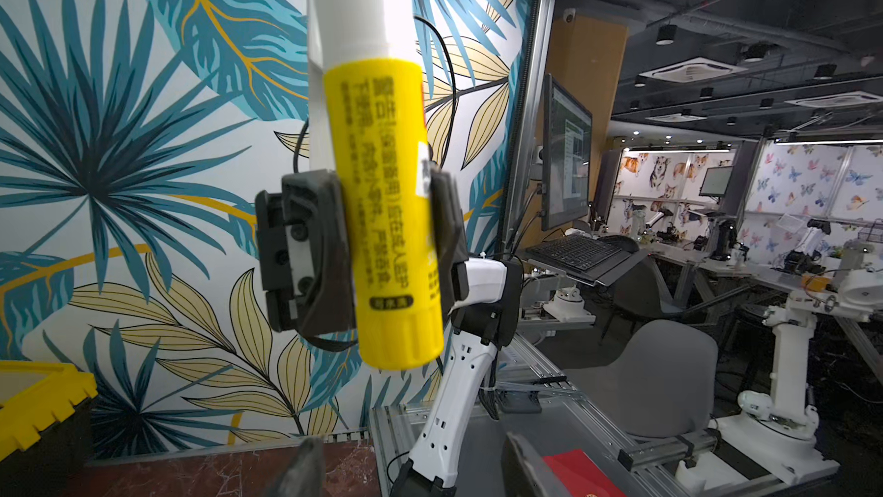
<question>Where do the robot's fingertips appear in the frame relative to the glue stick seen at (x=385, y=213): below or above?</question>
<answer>below</answer>
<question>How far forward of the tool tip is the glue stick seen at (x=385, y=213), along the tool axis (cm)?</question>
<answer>1.0 cm</answer>
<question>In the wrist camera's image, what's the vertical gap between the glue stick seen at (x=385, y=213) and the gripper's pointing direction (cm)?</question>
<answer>6.3 cm up</answer>
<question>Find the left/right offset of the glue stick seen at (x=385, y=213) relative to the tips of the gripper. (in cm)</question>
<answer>0.6 cm left</answer>
